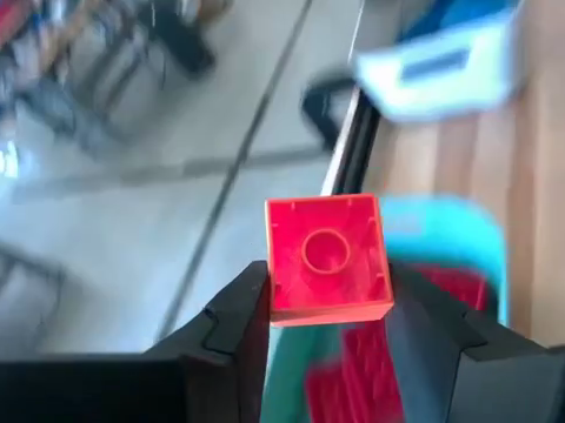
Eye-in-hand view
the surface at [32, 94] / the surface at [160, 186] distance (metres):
1.4
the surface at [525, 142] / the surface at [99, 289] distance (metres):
2.4
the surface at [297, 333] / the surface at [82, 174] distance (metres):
3.4
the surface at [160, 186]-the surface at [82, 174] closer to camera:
surface at [160, 186]
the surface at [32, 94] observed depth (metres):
3.0
